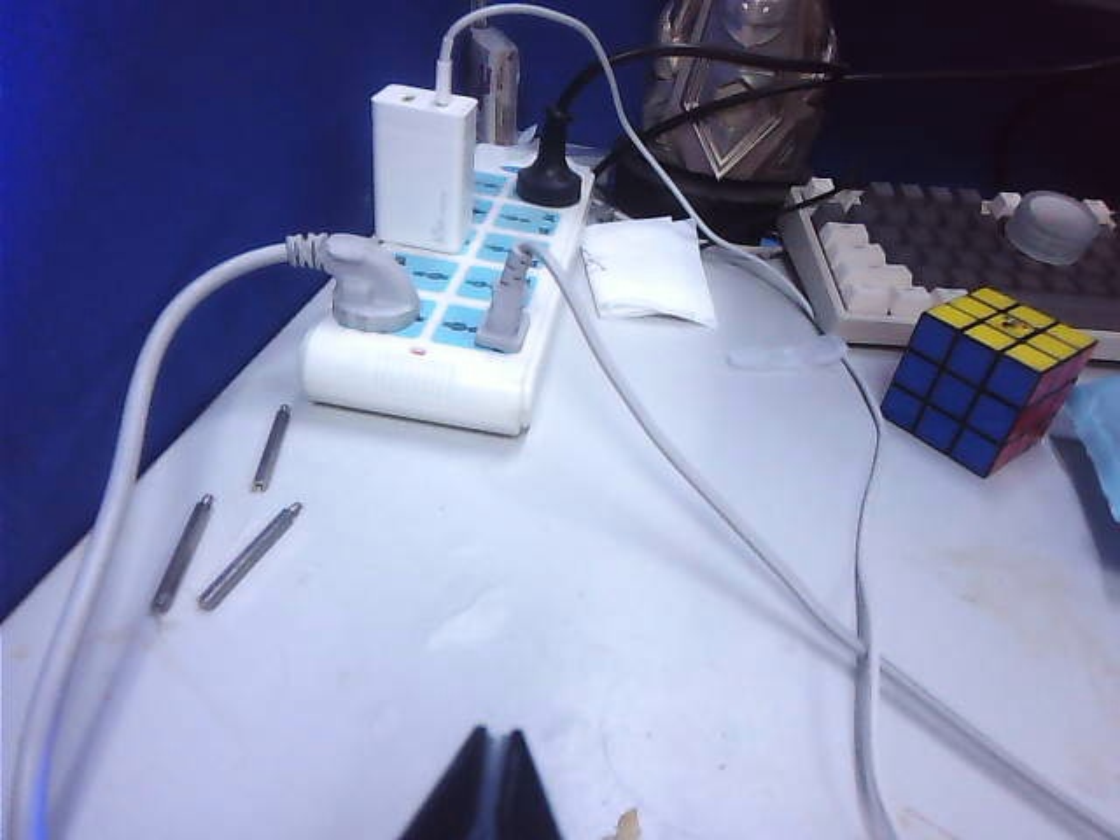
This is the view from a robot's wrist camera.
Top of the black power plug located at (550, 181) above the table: 7.6 cm
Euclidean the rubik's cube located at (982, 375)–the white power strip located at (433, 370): 23.4 cm
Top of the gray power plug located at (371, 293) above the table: 6.7 cm
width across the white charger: 4.6 cm
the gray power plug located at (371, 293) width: 3.2 cm
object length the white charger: 7.3 cm
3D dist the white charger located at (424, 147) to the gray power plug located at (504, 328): 10.5 cm
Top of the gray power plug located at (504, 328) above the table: 6.5 cm
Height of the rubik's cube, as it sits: 5.6 cm
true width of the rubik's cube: 7.1 cm
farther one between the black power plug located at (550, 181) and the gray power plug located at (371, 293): The black power plug
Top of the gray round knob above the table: 6.4 cm
